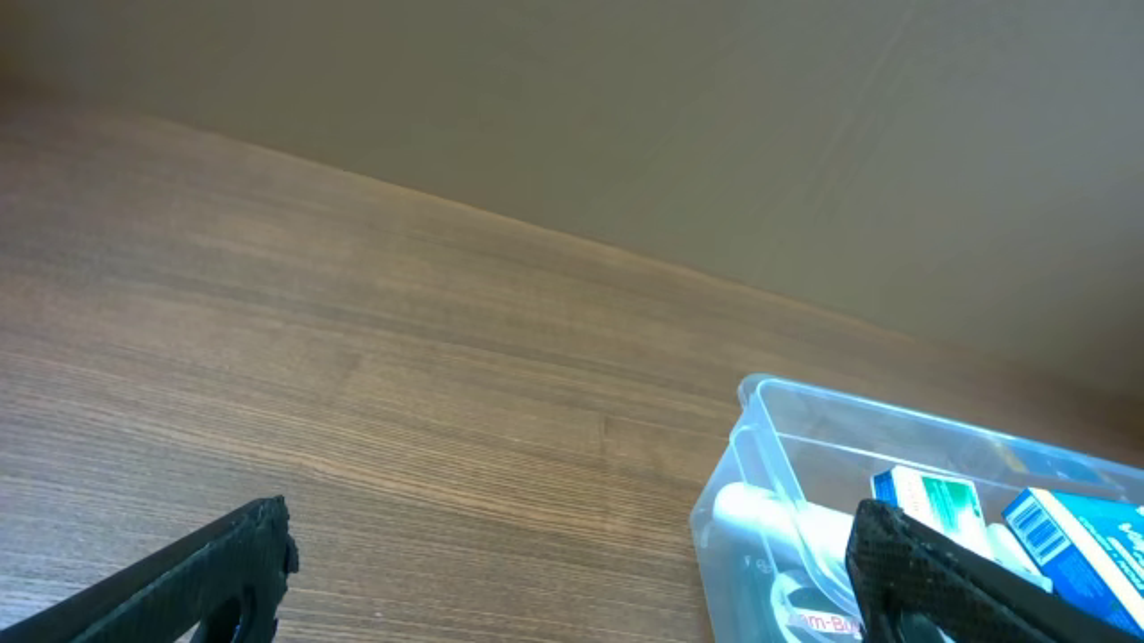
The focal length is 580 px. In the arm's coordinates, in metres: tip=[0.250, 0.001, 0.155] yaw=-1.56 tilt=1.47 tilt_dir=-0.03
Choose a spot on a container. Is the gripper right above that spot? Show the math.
Container: pixel (819, 438)
Spot straight below the gripper: below the image
Gap right in the image ~ 0.173 m
Gap up in the image ~ 0.171 m
Image right, in the arm's axes = (cos(yaw), sin(yaw)) = (cos(-1.56), sin(-1.56)) = (0.011, -1.000)
Image up, in the arm's axes = (-sin(yaw), cos(yaw)) = (1.000, 0.011)
Move = gap right * image right + gap up * image up = 0.173 * (0.011, -1.000) + 0.171 * (1.000, 0.011) = (0.173, -0.171) m
Target = tip + move = (0.250, 0.001) + (0.173, -0.171) = (0.423, -0.170) m
Length of the move = sqrt(0.173**2 + (-0.171)**2) = 0.243 m
Lined up (within 0.02 m)? 0.243 >= 0.02, so no
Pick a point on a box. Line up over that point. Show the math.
Box: pixel (1078, 533)
Spot straight below the gripper: below the image
Gap right in the image ~ 0.316 m
Gap up in the image ~ 0.139 m
Image right, in the arm's axes = (cos(yaw), sin(yaw)) = (cos(-1.56), sin(-1.56)) = (0.011, -1.000)
Image up, in the arm's axes = (-sin(yaw), cos(yaw)) = (1.000, 0.011)
Move = gap right * image right + gap up * image up = 0.316 * (0.011, -1.000) + 0.139 * (1.000, 0.011) = (0.142, -0.314) m
Target = tip + move = (0.250, 0.001) + (0.142, -0.314) = (0.392, -0.313) m
Length of the move = sqrt(0.142**2 + (-0.314)**2) = 0.345 m
Lined up to begin with (within 0.02 m)? 0.345 >= 0.02, so no
